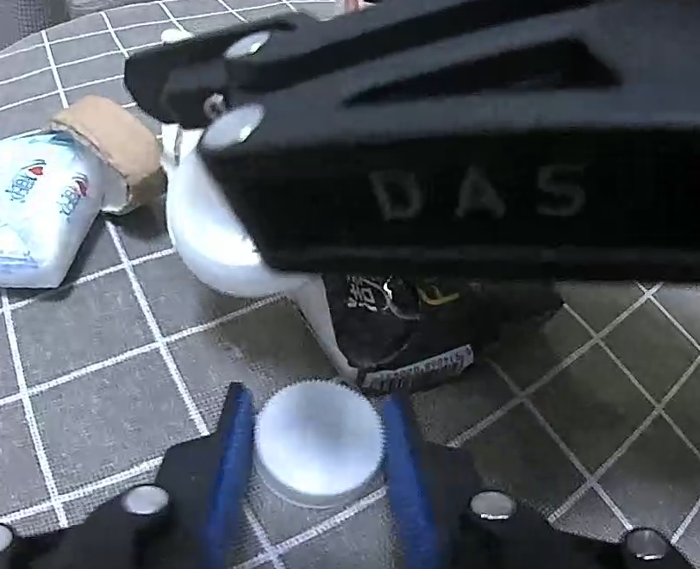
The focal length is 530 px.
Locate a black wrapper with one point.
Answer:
[408, 318]

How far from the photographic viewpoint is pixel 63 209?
0.140 meters

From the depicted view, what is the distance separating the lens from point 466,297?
0.136 metres

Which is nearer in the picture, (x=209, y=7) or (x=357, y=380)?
(x=357, y=380)

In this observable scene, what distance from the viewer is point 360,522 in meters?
0.115

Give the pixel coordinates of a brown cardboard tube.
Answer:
(115, 146)

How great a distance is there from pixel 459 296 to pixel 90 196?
11.6 cm

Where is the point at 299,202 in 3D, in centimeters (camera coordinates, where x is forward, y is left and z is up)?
(5.4, 0.5, 0.8)

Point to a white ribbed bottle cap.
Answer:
(319, 461)

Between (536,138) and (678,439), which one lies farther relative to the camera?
(678,439)

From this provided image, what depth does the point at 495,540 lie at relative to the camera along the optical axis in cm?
7.3

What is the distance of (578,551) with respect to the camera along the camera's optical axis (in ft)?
0.238

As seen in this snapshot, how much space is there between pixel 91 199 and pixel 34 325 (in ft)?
0.147

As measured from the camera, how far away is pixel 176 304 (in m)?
0.148

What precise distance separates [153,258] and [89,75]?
0.141m

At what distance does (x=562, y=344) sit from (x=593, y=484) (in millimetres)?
48

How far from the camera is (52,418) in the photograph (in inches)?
4.59

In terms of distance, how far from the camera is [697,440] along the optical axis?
14.2cm

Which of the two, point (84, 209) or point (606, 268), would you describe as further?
point (84, 209)

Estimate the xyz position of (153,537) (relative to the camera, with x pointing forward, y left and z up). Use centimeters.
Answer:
(7.3, 3.0, -4.1)
